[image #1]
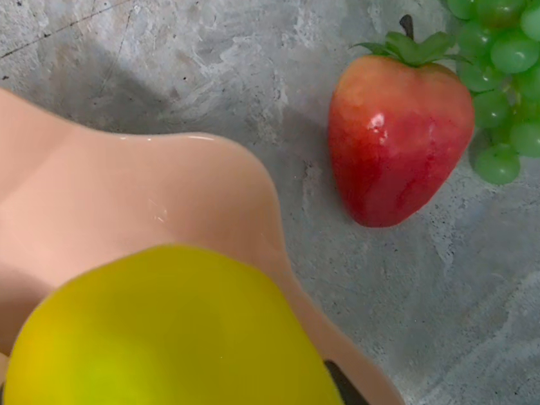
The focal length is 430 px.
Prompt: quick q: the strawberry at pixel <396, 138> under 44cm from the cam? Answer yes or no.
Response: Yes

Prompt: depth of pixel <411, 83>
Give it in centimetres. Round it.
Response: 19cm

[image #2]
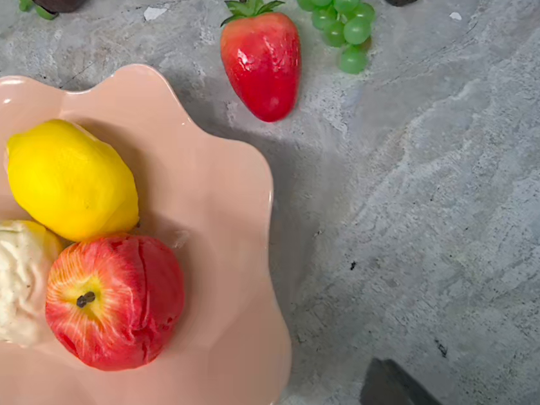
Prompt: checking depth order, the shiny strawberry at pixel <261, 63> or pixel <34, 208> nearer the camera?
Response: Pixel <34, 208>

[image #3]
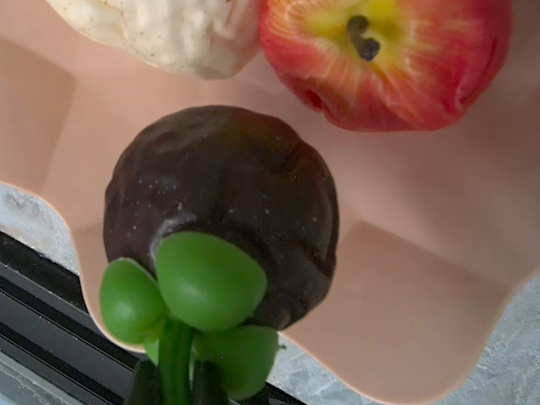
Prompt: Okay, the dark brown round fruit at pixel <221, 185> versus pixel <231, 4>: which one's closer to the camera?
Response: The dark brown round fruit at pixel <221, 185>

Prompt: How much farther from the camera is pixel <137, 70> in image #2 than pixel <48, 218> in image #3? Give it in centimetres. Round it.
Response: 4cm

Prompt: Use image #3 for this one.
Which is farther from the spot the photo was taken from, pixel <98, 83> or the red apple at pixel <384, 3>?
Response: Pixel <98, 83>

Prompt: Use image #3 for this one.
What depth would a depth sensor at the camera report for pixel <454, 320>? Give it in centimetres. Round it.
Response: 16cm

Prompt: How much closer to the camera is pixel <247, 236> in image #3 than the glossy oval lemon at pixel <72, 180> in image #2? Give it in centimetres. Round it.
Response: 13cm

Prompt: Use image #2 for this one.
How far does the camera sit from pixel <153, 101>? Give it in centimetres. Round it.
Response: 26cm

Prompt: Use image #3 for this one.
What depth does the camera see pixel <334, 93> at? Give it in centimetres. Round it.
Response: 12cm

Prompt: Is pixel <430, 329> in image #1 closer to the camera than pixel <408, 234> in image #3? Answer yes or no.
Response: No

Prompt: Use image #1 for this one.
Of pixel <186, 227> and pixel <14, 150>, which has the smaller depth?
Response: Pixel <14, 150>

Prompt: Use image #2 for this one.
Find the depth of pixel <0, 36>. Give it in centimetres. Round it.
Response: 34cm

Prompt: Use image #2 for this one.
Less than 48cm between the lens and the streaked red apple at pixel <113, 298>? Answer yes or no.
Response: Yes

